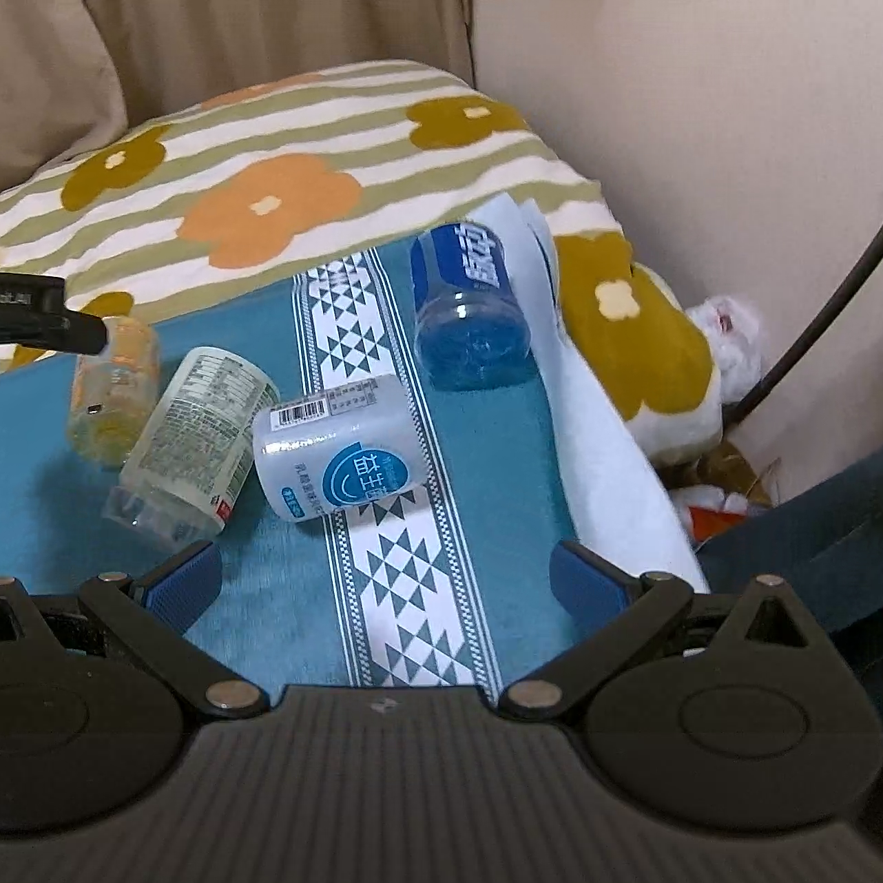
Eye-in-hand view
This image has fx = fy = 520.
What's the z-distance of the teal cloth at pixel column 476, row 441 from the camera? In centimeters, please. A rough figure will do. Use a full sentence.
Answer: The camera is separated from the teal cloth at pixel column 476, row 441 by 28 cm.
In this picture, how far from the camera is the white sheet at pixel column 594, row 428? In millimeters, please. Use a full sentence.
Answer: Measured from the camera, the white sheet at pixel column 594, row 428 is 221 mm away.
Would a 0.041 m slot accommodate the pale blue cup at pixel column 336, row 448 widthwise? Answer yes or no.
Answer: No.
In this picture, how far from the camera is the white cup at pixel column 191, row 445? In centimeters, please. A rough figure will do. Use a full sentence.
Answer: The distance from the camera to the white cup at pixel column 191, row 445 is 23 cm.
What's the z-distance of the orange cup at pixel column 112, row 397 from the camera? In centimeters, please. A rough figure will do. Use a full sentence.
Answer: In camera coordinates, the orange cup at pixel column 112, row 397 has a depth of 26 cm.
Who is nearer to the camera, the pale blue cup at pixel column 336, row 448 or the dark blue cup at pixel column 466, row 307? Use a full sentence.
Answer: Depth-wise, of the pale blue cup at pixel column 336, row 448 and the dark blue cup at pixel column 466, row 307, the nearer is the pale blue cup.
